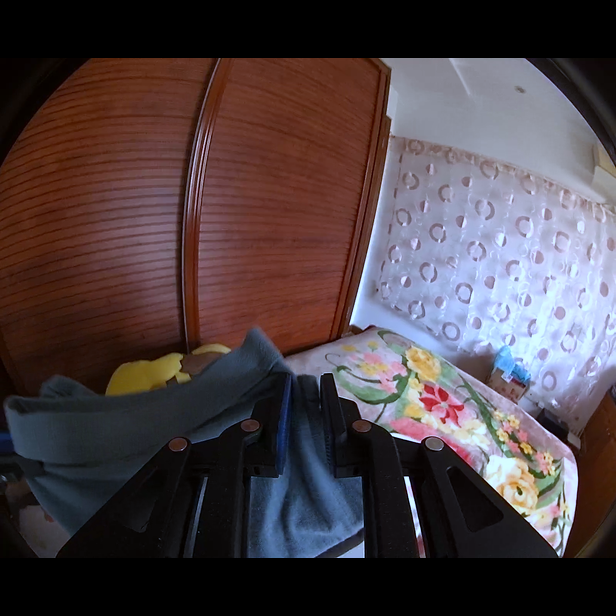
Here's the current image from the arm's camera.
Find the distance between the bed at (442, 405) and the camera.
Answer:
72.7cm
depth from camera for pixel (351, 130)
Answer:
70.8cm
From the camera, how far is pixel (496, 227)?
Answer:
109.4cm
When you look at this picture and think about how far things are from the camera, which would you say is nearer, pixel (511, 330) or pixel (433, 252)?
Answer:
pixel (511, 330)
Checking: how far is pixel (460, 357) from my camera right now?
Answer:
145.0cm
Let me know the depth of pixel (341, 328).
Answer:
127.3cm
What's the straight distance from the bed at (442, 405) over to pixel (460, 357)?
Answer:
94.0cm
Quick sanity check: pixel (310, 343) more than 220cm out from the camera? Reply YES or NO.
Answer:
NO
